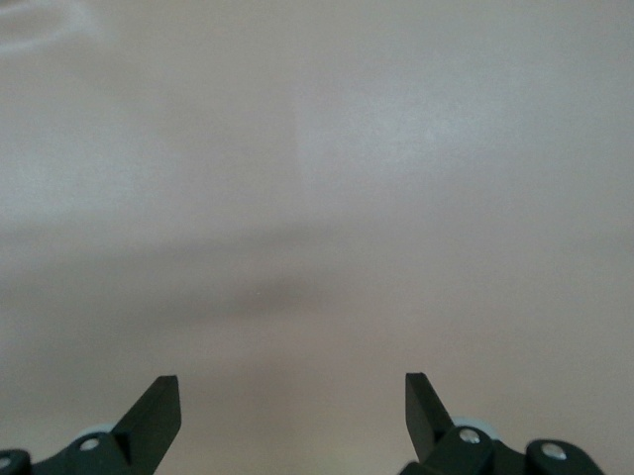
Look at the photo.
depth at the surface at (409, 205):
23.8 in.
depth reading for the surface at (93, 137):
24.4 in.
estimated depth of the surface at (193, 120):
23.9 in.
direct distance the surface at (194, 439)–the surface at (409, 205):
22.4 in.
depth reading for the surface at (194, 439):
27.5 in.
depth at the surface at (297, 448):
27.1 in.
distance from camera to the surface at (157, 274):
25.6 in.
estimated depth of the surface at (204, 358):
26.4 in.
